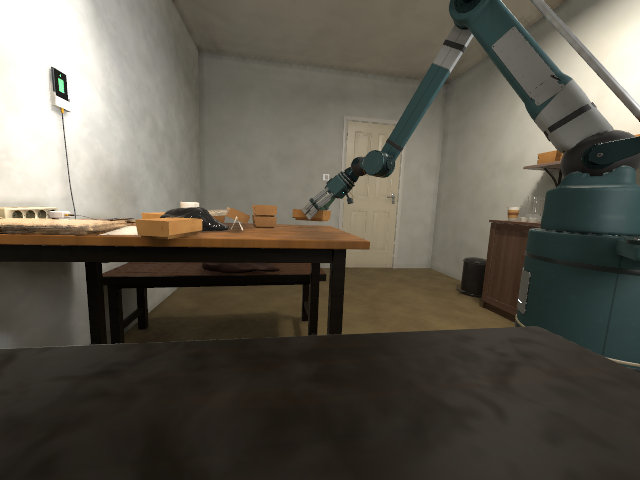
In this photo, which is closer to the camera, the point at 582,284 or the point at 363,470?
the point at 363,470

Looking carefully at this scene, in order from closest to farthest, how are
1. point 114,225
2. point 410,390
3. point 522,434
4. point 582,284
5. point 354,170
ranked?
point 522,434, point 410,390, point 582,284, point 114,225, point 354,170

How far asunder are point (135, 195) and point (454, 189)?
3.461 metres

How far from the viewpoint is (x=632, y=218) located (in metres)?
0.568

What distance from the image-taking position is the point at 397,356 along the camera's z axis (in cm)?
18.5

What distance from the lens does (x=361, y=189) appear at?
11.831 ft

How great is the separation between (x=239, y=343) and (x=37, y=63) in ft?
5.104

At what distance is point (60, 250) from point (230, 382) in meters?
0.910

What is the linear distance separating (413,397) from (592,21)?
3.184 m

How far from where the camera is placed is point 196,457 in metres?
0.106

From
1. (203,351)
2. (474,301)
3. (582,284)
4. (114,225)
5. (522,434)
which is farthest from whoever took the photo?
(474,301)

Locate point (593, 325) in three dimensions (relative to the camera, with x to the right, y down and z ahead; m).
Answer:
(0.593, 0.185, 0.566)

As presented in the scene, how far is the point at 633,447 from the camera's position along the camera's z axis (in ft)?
0.391

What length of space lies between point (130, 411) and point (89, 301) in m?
1.484

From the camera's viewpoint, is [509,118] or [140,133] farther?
[509,118]

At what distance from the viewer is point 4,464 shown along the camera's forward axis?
0.100 m

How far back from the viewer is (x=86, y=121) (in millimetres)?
1302

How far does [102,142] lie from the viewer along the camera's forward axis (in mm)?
1424

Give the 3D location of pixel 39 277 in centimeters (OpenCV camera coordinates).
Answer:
(-113.8, 15.2, 105.9)

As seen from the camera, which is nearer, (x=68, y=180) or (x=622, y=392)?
(x=622, y=392)

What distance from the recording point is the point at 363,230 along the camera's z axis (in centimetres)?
369.4

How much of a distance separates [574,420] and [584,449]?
2.0 cm

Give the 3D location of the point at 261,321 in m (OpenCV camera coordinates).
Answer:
(-0.429, 0.598, 1.915)
